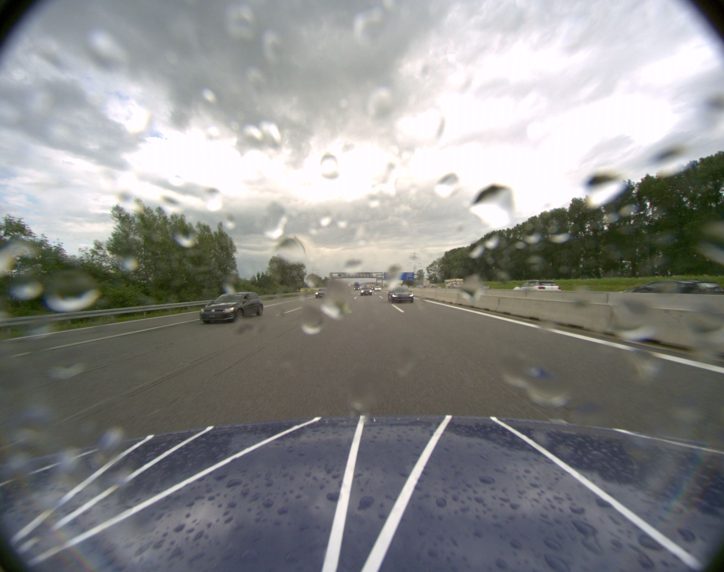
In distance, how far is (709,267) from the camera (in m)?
74.6

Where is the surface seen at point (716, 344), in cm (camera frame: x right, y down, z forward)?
(690, 109, 498)

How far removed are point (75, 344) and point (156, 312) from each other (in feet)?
40.5

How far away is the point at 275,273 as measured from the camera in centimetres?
5448

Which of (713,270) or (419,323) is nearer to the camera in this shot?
(419,323)

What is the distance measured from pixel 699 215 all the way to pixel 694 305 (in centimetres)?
10721

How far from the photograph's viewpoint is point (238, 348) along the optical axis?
726 cm

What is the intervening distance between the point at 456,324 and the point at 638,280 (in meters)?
55.4

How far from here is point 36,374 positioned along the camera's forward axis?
5.43 meters

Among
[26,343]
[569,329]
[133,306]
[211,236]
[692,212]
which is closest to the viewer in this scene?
[569,329]

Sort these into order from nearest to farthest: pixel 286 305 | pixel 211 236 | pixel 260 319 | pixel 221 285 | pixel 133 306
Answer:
pixel 260 319 → pixel 133 306 → pixel 286 305 → pixel 211 236 → pixel 221 285

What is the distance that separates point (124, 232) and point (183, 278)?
5.30 m

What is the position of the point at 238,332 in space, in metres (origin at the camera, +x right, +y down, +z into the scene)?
(-4.90, 1.71, 9.94)

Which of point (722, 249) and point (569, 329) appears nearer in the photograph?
point (569, 329)

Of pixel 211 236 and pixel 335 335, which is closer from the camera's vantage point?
pixel 335 335

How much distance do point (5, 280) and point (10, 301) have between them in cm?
123

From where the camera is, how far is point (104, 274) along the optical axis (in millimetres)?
18017

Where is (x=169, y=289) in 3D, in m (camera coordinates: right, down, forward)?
(-16.98, 0.02, 22.24)

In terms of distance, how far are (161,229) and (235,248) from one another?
8880 mm

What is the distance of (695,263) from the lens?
7357 centimetres

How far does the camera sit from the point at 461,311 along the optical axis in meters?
14.9

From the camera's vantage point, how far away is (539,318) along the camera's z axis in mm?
9970

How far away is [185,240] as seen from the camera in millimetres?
23988
